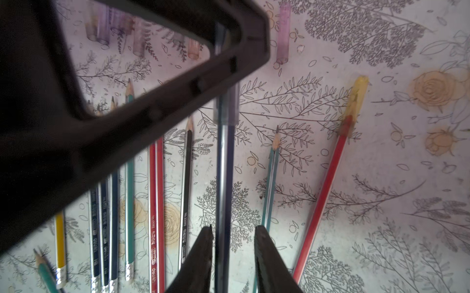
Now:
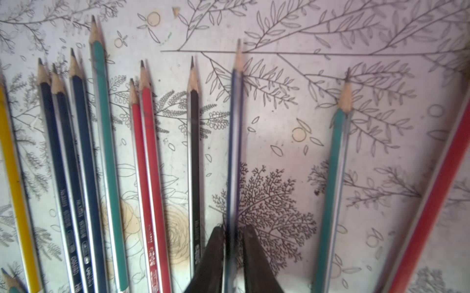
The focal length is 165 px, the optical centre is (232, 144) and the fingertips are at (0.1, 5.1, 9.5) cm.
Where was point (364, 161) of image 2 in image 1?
[287, 179]
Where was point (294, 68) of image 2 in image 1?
[249, 122]
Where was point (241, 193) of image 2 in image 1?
[215, 196]
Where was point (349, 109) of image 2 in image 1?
[279, 148]
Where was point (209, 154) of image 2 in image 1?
[197, 170]
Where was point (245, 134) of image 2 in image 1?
[220, 159]
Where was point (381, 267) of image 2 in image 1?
[297, 246]
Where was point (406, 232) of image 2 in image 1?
[311, 223]
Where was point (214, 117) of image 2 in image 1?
[201, 146]
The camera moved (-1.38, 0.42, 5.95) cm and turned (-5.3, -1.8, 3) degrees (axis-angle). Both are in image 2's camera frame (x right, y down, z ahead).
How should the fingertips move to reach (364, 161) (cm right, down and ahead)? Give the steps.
Same point in image 1: (287, 179)
Lens distortion: small
Without the rotation = (287, 179) rotated by (5.3, 1.8, -3) degrees = (293, 161)
Disparity in x = 293 - 364 = -71 px
Pixels from centre = 293 - 232 = 61 px
Depth = (focal length * move right - pixels from centre * move ahead) / disparity = (165 * (-1.38) - 61 * 5.95) / (-71) = (-227.7 - 362.95) / (-71) = -590.65 / (-71) = 8.3 cm
Right of the camera = (x - centre x) * depth / focal length = (364 - 232) * 8.3 / 165 = 6.6 cm
Down from the camera = (y - centre y) * depth / focal length = (161 - 144) * 8.3 / 165 = 0.9 cm
From the fingertips = (right, down, depth) - fingertips = (6.6, 0.9, 8.3) - (0.1, 5.1, 9.5) = (6.5, -4.2, -1.2) cm
Is that point where the fingertips would close? no
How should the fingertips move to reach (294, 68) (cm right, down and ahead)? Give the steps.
Same point in image 1: (249, 122)
Lens distortion: small
Without the rotation = (249, 122) rotated by (5.3, 1.8, -3) degrees = (253, 105)
Disparity in x = 253 - 294 = -41 px
Pixels from centre = 253 - 232 = 21 px
Depth = (focal length * move right - pixels from centre * move ahead) / disparity = (165 * (-1.38) - 21 * 5.95) / (-41) = (-227.7 - 124.95) / (-41) = -352.65 / (-41) = 8.6 cm
Right of the camera ≈ 3.3 cm
Down from the camera ≈ -3.7 cm
From the fingertips = (right, down, depth) - fingertips = (3.3, -3.7, 8.6) - (0.1, 5.1, 9.5) = (3.2, -8.8, -0.9) cm
Is that point where the fingertips would close? no
